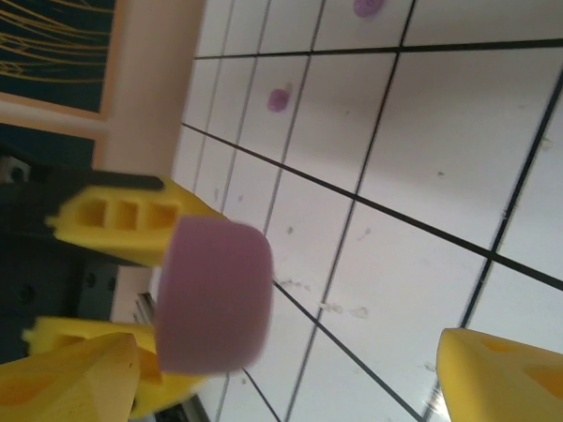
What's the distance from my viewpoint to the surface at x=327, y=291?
276 millimetres
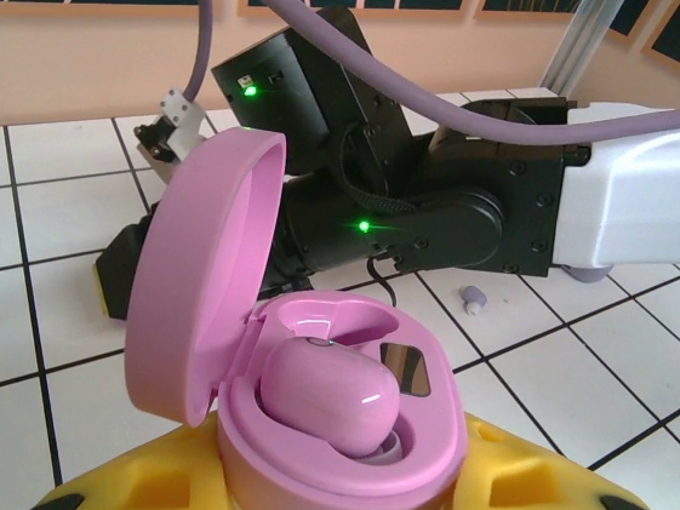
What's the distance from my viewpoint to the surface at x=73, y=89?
477 millimetres
